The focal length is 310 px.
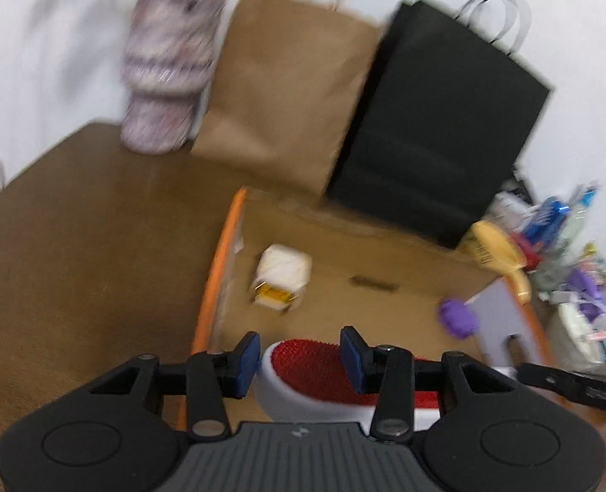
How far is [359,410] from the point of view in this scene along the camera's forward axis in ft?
0.397

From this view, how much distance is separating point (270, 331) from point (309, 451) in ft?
0.663

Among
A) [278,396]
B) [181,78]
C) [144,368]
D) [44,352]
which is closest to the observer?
[144,368]

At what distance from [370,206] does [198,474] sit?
437 millimetres

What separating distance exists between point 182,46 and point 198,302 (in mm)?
305

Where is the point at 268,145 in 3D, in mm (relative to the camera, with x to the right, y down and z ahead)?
(-48, -143, 428)

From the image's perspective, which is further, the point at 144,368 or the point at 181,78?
the point at 181,78

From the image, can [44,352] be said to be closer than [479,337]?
Yes

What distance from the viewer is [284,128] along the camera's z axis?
1.363 ft

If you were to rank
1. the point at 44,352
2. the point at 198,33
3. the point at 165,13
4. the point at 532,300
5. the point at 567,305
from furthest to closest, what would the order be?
the point at 532,300 → the point at 567,305 → the point at 198,33 → the point at 165,13 → the point at 44,352

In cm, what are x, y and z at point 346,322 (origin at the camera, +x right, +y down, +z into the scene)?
(4.0, 7.1, 28.4)

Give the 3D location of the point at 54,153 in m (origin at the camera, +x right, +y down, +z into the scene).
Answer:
(-0.356, -0.139, 0.330)

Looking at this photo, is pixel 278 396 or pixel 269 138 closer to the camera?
pixel 278 396

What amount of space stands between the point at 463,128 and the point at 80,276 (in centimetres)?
48.1

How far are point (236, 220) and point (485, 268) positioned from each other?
293 millimetres

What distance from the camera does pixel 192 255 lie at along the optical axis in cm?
28.5

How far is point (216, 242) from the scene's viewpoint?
31.0 cm

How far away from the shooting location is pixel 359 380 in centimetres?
10.1

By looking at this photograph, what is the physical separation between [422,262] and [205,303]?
0.242m

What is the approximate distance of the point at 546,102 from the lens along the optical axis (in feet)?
1.072

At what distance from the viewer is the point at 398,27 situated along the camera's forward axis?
32.1cm

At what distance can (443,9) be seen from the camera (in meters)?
0.282

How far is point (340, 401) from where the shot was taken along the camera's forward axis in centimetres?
12.3
